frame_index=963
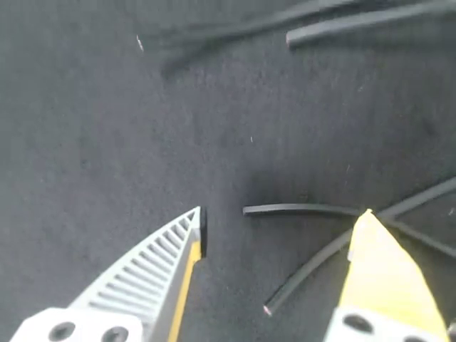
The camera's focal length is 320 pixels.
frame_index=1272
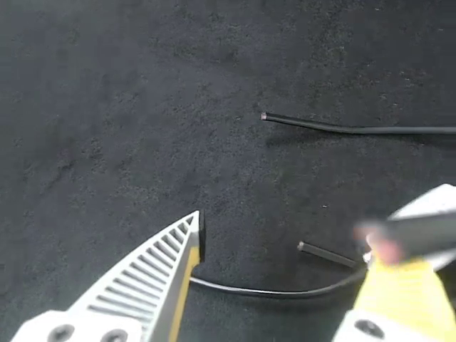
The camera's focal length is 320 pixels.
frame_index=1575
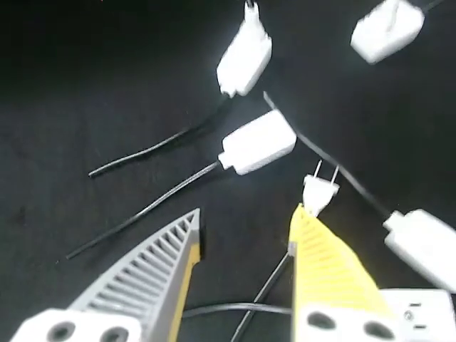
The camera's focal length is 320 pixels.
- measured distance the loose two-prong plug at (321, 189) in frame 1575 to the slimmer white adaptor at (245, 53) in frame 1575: 5 inches
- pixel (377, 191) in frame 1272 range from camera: 7 inches
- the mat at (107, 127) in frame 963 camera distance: 6 inches
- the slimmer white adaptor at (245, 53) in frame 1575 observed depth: 10 inches
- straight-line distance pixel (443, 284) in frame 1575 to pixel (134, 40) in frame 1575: 12 inches
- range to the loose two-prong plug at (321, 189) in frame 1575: 9 inches
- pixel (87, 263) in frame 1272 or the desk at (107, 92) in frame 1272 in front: pixel (87, 263) in frame 1272
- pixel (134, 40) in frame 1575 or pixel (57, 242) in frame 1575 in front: pixel (57, 242) in frame 1575
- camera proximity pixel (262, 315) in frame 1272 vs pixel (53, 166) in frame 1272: pixel (262, 315) in frame 1272
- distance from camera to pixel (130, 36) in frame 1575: 12 inches
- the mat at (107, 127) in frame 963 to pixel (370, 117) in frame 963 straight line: 5 inches
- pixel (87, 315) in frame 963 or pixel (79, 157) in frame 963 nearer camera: pixel (87, 315) in frame 963
